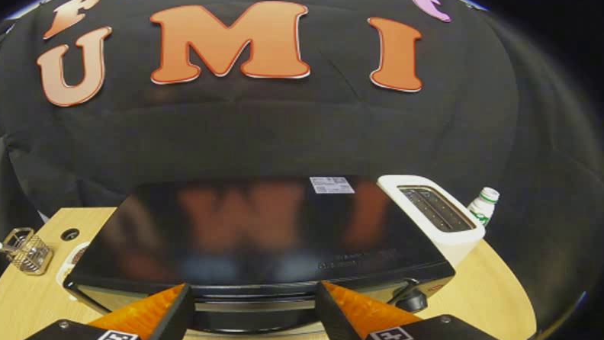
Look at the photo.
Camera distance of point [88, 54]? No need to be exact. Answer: 33 cm.
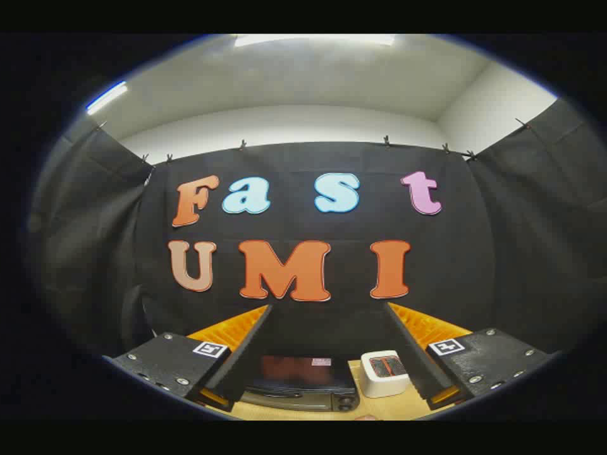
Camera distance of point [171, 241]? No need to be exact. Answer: 78 cm.
